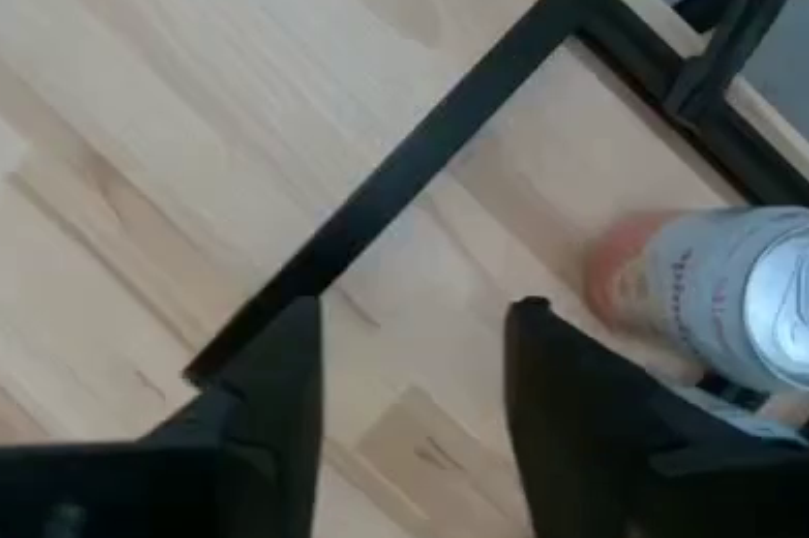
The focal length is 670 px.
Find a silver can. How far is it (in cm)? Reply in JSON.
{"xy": [764, 284], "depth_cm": 21.2}
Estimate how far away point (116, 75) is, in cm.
28.7
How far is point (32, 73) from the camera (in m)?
0.286
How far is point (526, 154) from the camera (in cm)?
33.3
